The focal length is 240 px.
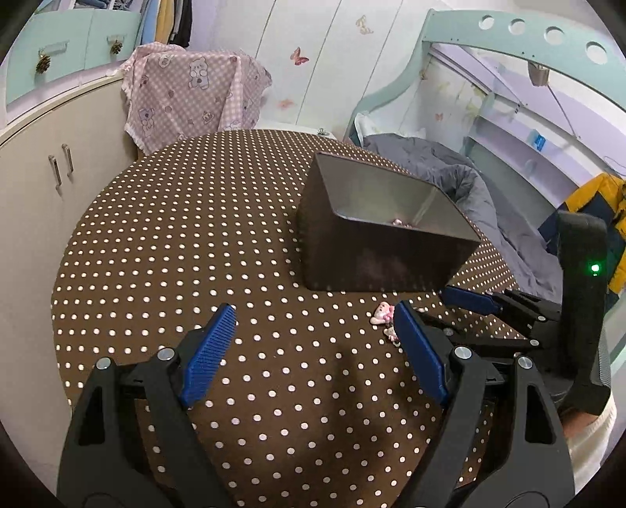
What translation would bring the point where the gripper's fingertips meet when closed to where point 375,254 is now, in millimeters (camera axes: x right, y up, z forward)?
(40, 26, 23)

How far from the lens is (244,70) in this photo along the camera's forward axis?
758 millimetres

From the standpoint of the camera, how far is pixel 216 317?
3.82 inches

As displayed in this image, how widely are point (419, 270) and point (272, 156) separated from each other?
0.246 metres

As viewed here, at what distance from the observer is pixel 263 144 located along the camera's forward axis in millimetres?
343

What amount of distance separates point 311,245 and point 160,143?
38.47 inches

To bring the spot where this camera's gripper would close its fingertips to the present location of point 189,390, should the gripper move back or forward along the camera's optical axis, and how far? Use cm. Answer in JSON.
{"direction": "back", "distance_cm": 7.2}

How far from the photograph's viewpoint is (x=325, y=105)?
1.494 meters

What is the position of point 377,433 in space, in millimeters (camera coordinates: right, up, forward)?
(37, -111, 103)

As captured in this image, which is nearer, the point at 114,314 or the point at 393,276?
the point at 114,314

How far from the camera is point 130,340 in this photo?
0.332 feet

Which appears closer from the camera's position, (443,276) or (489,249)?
(443,276)

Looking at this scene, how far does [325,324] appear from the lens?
15.5 cm

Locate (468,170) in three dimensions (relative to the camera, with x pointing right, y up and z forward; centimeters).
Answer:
(73.4, 33.8, 94.2)

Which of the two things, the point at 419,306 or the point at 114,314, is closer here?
the point at 114,314

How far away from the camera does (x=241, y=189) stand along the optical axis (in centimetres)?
24.2

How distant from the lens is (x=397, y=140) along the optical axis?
4.608 feet

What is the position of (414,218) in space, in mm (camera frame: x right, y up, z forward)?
(116, 26, 259)

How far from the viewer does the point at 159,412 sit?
0.042 meters

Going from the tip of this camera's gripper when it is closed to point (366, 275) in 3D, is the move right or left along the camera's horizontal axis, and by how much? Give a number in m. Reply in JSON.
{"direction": "right", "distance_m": 0.038}

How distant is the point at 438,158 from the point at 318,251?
1.580 m

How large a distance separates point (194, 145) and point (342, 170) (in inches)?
8.68

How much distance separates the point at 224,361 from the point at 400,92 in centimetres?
187.5

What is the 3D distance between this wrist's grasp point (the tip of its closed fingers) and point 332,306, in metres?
0.041

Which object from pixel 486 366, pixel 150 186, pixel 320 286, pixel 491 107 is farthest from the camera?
pixel 491 107

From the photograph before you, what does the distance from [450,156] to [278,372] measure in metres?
1.715

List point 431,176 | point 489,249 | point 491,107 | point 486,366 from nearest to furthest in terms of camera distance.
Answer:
point 486,366
point 489,249
point 431,176
point 491,107
